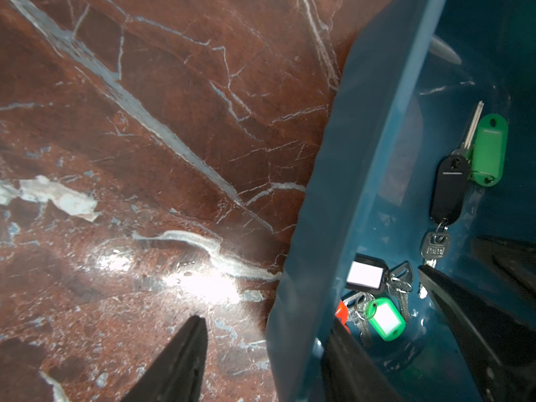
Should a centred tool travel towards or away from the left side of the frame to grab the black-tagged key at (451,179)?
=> away from
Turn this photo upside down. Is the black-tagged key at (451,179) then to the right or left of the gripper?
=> left
